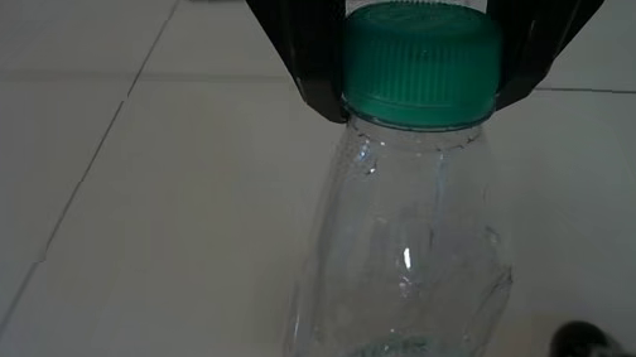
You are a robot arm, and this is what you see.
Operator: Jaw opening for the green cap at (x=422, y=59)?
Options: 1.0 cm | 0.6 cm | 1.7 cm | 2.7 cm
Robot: 2.7 cm
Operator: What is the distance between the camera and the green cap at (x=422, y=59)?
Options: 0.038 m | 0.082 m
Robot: 0.082 m
